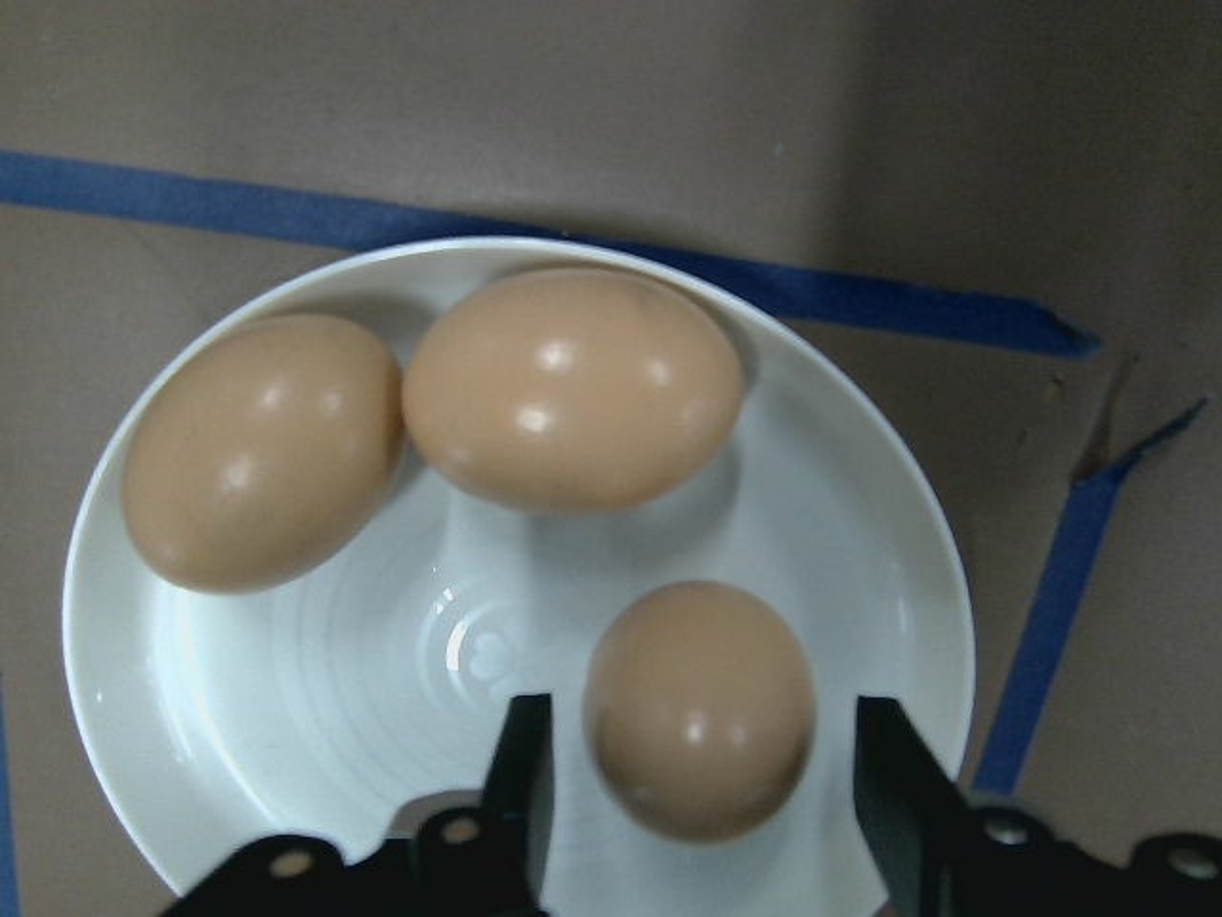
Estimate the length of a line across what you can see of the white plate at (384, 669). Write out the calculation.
Physical size ≈ 18.6 cm
Edges: (70, 548), (968, 603)
Size in the image = √((968 − 70)² + (603 − 548)²) = 900 px
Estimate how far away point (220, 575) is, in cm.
15.9
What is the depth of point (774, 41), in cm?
16.5
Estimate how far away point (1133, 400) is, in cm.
18.3
